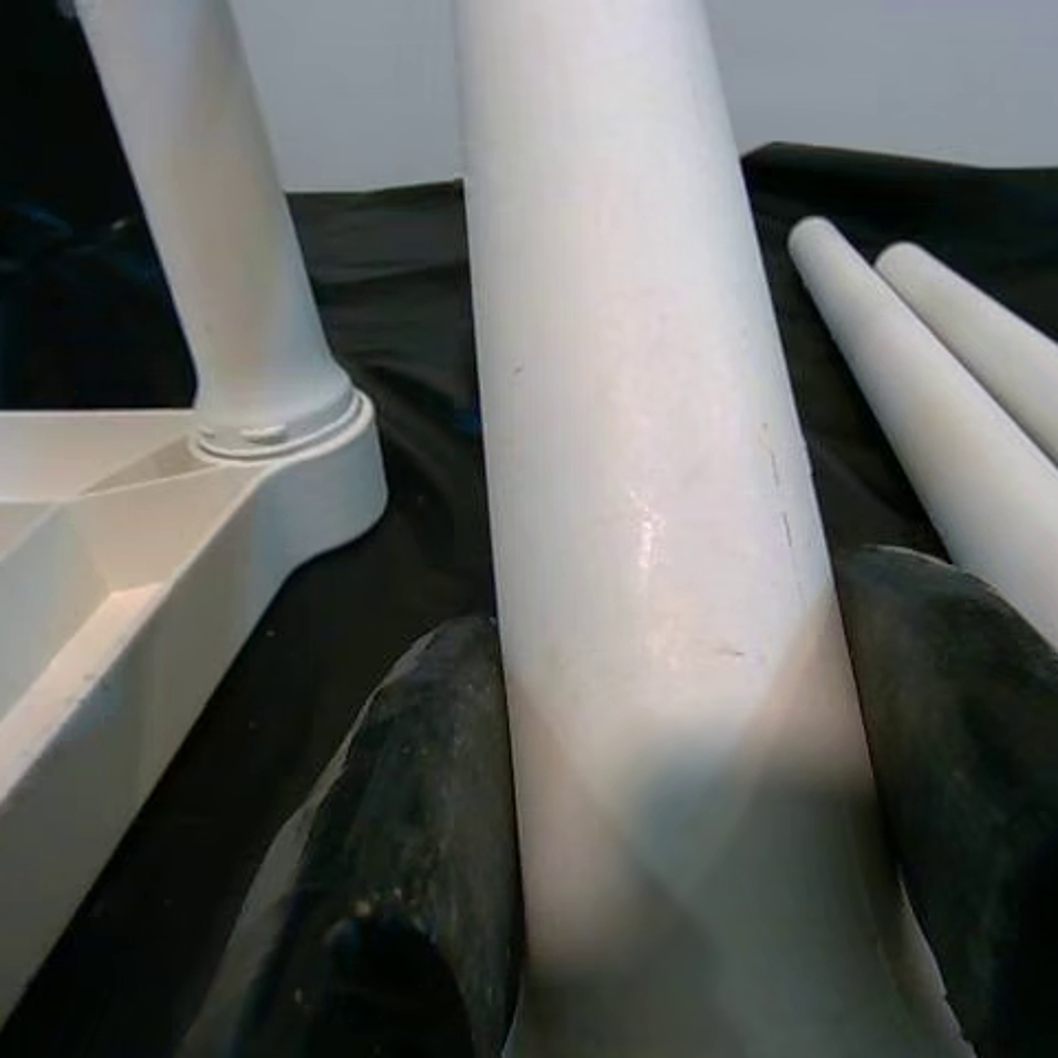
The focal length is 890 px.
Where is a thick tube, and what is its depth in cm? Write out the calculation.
Location: (274, 391)
Opposite edges: (152, 234), (280, 198)
Size in pixels = √((280 − 152)² + (234 − 198)²) = 133 px
True size ≈ 3.5 cm
Depth = focal length × true size ÷ size in pixels = 890 × 3.5 ÷ 133 = 23.4 cm
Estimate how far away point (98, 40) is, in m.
0.211
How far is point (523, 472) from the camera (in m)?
0.094
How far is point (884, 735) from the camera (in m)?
0.077
